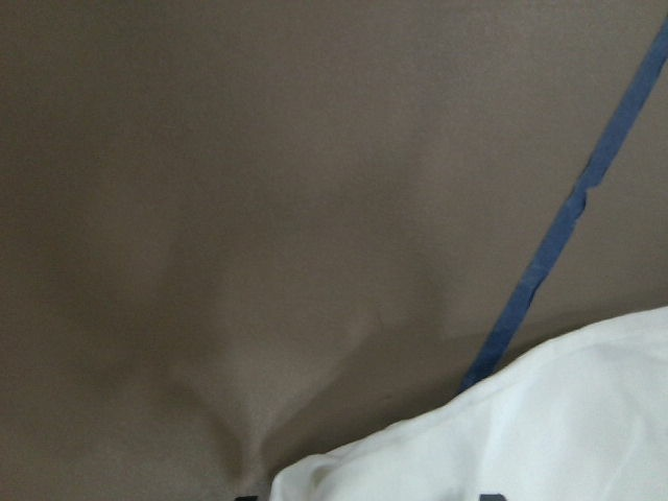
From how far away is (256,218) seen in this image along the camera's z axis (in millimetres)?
144

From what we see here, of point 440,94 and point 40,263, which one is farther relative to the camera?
point 440,94

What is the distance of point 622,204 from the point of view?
0.588ft

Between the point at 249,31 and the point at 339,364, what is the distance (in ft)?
0.342

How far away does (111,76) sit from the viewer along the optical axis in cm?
12.9

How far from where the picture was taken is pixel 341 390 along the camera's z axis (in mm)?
162

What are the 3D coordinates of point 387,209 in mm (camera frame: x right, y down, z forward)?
(17, -14, 153)

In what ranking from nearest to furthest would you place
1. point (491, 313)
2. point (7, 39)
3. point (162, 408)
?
1. point (7, 39)
2. point (162, 408)
3. point (491, 313)

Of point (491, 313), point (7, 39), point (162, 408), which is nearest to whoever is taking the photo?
point (7, 39)

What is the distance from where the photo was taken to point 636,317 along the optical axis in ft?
0.613

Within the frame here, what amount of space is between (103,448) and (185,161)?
0.088 m

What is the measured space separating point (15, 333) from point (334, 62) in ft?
0.383

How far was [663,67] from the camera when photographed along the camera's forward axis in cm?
17.5

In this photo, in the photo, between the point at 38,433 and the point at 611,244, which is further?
the point at 611,244

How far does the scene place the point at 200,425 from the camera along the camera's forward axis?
0.150 metres

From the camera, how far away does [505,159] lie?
6.36 inches

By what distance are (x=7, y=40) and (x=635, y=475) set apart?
265 mm

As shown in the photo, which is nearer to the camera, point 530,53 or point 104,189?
point 104,189

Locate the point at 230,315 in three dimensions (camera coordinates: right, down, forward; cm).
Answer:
(-3.2, 1.9, 14.8)

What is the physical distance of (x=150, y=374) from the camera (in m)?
0.144

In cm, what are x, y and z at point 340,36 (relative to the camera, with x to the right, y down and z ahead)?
(0.2, -6.3, 14.1)

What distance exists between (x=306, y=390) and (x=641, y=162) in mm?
147
